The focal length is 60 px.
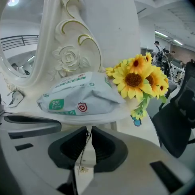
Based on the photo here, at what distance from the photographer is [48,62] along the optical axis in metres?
0.141

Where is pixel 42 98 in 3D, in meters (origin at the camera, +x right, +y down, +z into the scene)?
(-0.121, 0.002, 0.103)

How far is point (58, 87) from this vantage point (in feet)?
0.379

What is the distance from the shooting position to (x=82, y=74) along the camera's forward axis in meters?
0.133

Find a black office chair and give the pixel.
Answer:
(185, 111)

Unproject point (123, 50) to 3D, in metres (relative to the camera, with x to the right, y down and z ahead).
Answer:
(0.090, -0.152, 0.168)

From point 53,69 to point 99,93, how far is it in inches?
7.38

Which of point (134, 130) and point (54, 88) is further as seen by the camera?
point (134, 130)

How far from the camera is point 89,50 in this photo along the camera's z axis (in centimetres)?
13.7

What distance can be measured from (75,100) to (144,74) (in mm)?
136

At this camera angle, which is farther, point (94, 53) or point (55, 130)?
point (94, 53)

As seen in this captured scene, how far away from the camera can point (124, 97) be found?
0.390ft

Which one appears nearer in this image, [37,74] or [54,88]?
[54,88]

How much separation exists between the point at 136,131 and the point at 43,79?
37.4 cm

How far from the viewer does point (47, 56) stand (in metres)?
0.124

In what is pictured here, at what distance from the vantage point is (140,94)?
0.334 feet

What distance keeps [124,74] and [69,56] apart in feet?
0.460

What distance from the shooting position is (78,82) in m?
0.104
